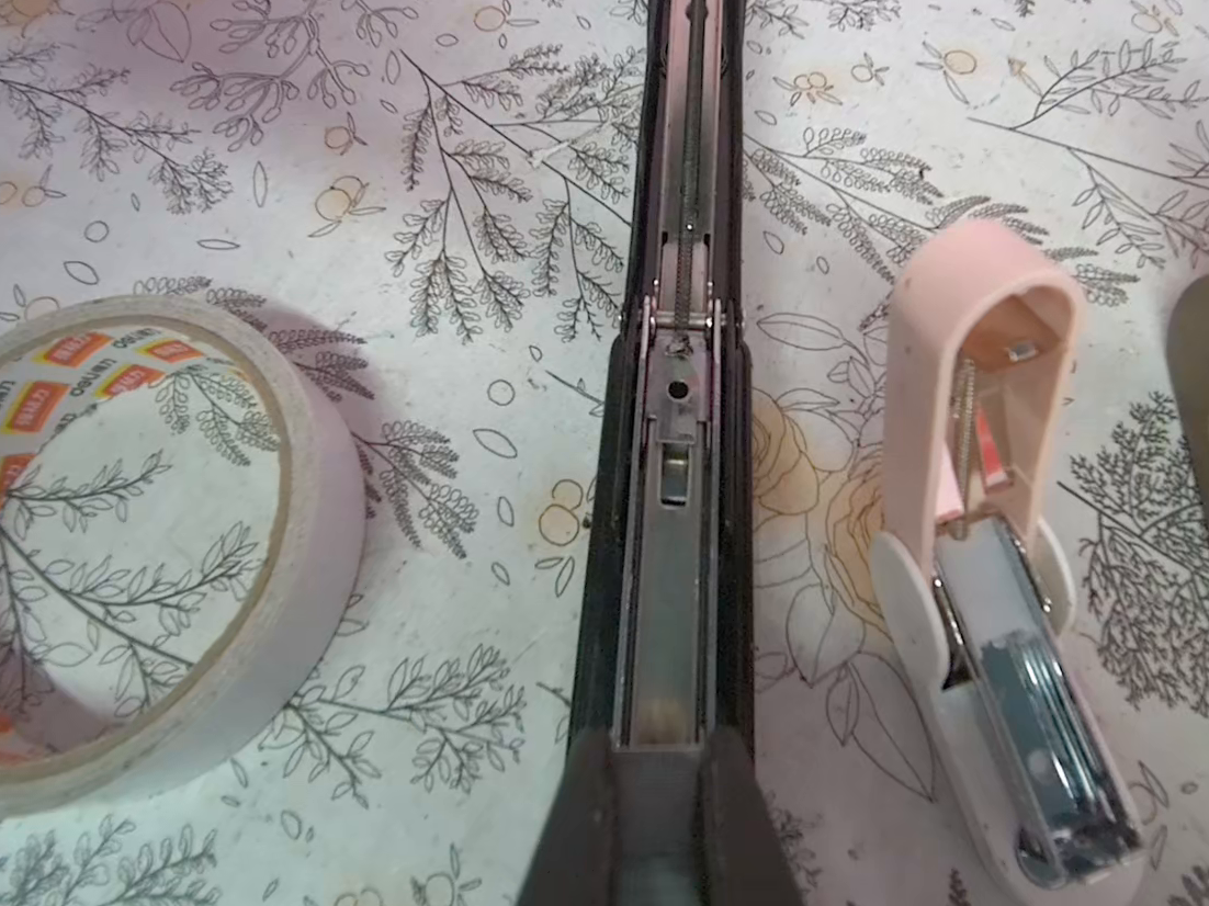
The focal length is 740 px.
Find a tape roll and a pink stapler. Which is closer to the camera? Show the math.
Tape roll: at (93, 553), depth: about 15.9 cm
Pink stapler: at (985, 310), depth: about 9.6 cm
Comparison: 9.6 < 15.9
Closer: pink stapler
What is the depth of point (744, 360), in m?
0.152
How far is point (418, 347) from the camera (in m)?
0.176
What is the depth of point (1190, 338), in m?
0.162
